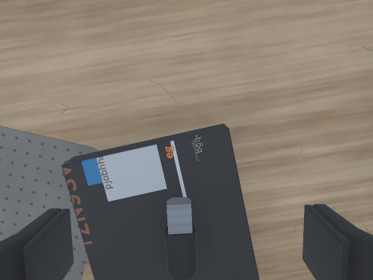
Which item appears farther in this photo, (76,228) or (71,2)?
(76,228)

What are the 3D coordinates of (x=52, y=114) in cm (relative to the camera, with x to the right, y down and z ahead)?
(-8.3, -1.6, 22.5)

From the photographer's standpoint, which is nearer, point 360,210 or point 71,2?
point 71,2

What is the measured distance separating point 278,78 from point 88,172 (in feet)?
0.42

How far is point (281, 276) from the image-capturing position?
24.6 cm

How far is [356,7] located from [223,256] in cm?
17.1

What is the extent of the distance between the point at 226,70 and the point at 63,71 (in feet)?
0.33

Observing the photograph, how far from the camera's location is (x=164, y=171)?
0.671 ft

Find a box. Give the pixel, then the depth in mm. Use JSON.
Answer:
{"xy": [137, 224], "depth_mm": 209}

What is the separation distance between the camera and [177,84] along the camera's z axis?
224 millimetres

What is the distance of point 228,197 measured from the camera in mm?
208

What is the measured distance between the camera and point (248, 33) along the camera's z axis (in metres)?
0.22

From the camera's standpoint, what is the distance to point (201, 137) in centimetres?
20.2

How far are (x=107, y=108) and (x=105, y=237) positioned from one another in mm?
78

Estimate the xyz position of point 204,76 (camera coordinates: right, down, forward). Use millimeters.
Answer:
(11, -39, 223)

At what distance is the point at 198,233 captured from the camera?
0.21 meters

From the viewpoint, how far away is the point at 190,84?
22.4 cm
